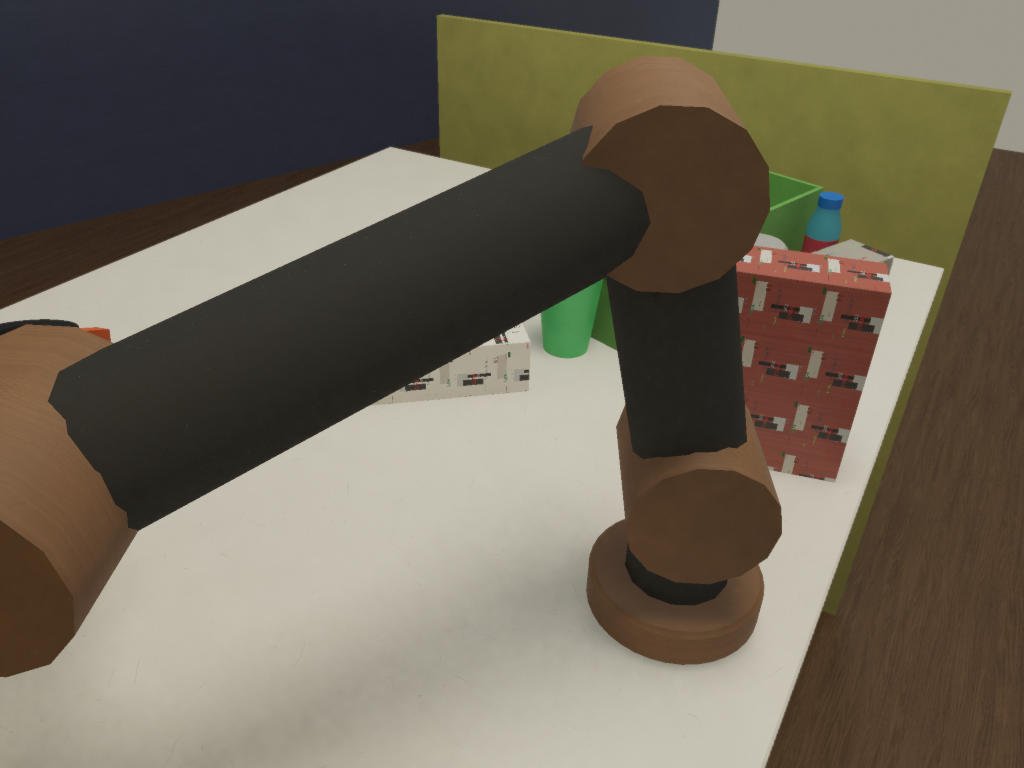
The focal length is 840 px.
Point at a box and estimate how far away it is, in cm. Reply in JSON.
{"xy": [807, 351], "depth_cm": 73.7}
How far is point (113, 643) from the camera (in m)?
0.622
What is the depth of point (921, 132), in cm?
131.2
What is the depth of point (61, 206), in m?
3.482
